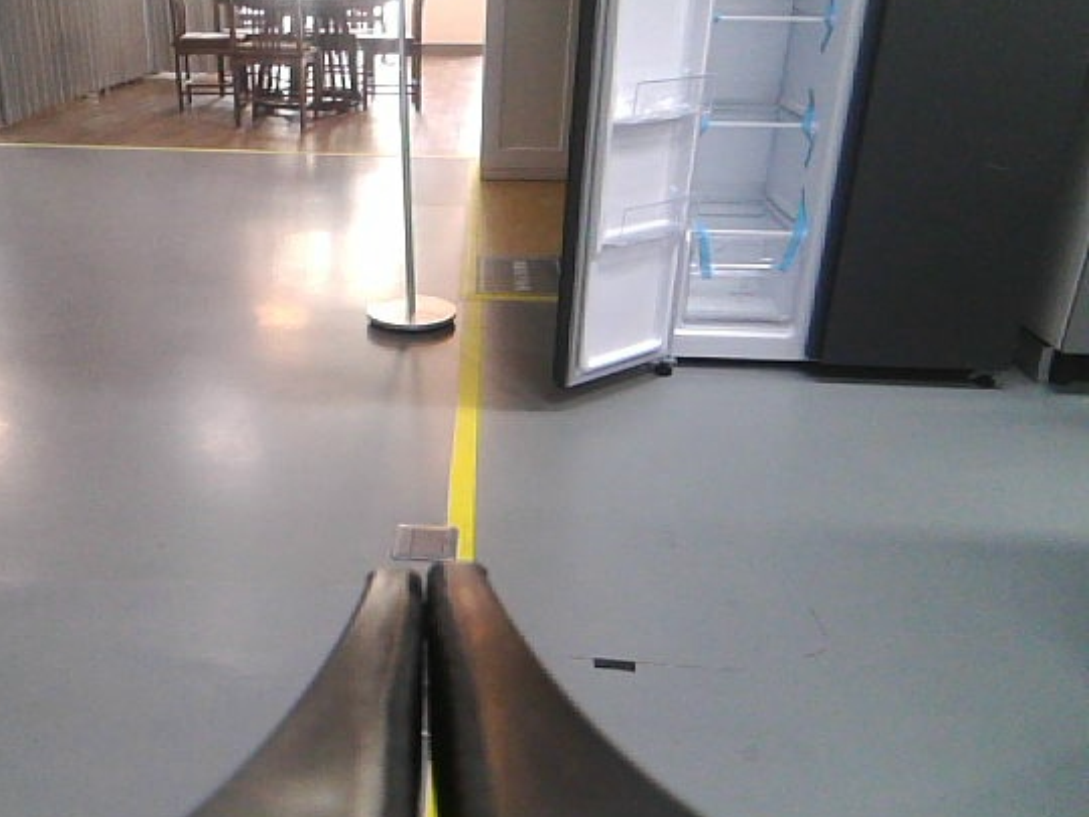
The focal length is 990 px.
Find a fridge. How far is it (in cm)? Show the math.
Position in the image: (817, 134)
Edges: (571, 164), (1057, 164)
Size in pixels = 1057 - 571 = 486 px
True size ~ 113.9 cm
Distance = focal length * true size / size in pixels = 990 * 113.9 / 486 = 232.0 cm
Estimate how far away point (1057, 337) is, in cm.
251.0
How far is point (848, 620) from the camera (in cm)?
162.5
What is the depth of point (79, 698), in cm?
144.7
